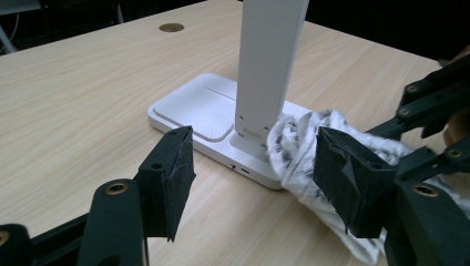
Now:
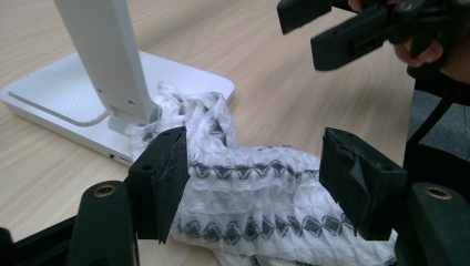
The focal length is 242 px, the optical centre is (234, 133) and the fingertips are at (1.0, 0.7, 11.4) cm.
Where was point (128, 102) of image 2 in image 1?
[263, 128]
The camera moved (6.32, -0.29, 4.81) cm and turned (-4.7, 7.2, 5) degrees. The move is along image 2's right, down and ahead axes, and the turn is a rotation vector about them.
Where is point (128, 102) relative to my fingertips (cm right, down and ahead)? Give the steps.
Match in image 1: (263, 128)
Lens distortion: small
With the camera's turn undone = (263, 128) rotated by (4.7, -7.2, -5) degrees = (231, 107)
Shift in x = 231 − 128 = 103 px
Pixels from centre = 231 − 234 = -3 px
Depth = (focal length × move right − pixels from centre × move ahead) / shift = (242 × 6.32 − (-3) × 4.81) / 103 = (1529.44 − (-14.43)) / 103 = 1543.87 / 103 = 15.0 cm
Right of the camera = (x − centre x) × depth / focal length = (128 − 234) × 15.0 / 242 = -6.6 cm
Down from the camera = (y − centre y) × depth / focal length = (102 − 133) × 15.0 / 242 = -1.9 cm
From the fingertips = (right, down, depth) − fingertips = (-6.6, -1.9, 15.0) − (1.0, 0.7, 11.4) = (-7.6, -2.6, 3.6) cm
Between the fingers? no
